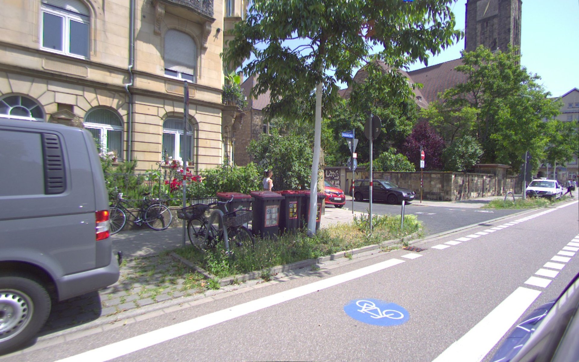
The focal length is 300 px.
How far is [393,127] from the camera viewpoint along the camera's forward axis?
26.6 meters

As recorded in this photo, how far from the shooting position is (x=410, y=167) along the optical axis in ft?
82.5

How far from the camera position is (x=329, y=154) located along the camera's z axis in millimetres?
37881

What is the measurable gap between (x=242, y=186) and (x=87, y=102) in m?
7.31

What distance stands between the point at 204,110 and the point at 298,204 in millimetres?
9413

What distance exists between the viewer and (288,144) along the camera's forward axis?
10.5 m

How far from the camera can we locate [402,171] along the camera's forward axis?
21.9m

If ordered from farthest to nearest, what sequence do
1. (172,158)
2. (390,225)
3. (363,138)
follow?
1. (363,138)
2. (172,158)
3. (390,225)

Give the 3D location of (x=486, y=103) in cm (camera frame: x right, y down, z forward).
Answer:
(1845, -656, 2753)

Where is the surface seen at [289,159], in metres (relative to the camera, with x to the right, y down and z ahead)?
(0.11, -0.61, 10.44)

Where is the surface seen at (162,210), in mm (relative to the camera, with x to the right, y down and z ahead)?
(-3205, 824, 7776)

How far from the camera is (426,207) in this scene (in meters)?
15.7

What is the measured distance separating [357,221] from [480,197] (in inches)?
678

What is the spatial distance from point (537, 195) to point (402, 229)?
52.2 ft

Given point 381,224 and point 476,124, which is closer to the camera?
point 381,224

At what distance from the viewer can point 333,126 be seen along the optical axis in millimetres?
31626

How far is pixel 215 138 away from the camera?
14.9m

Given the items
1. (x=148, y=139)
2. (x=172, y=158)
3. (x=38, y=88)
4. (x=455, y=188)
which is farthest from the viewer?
(x=455, y=188)

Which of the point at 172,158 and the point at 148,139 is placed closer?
the point at 148,139

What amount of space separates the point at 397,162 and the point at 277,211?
19915 mm

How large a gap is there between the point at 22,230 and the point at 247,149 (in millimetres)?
8397

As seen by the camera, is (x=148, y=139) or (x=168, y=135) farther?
(x=168, y=135)

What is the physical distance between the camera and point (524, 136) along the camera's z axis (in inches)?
722
